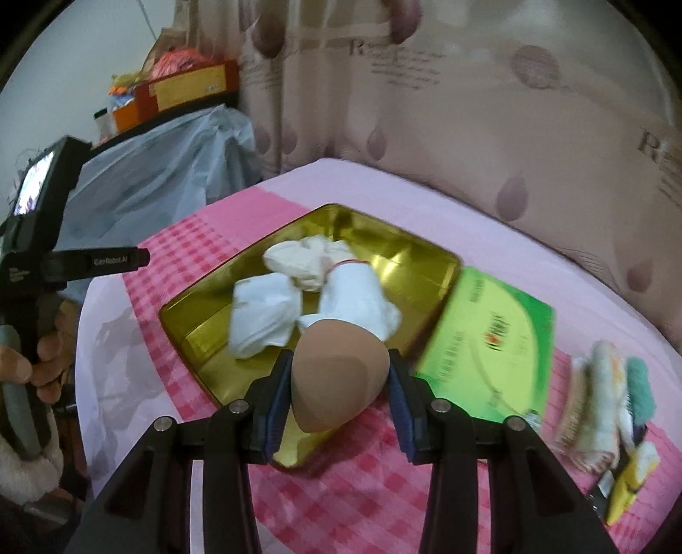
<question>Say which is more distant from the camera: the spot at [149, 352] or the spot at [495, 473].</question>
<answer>the spot at [149, 352]</answer>
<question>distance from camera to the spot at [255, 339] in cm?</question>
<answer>20.7 cm</answer>
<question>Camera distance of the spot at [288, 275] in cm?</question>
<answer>24.7 cm</answer>
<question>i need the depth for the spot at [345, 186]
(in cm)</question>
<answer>47.0 cm</answer>
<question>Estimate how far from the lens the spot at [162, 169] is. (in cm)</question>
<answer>61.8 cm</answer>
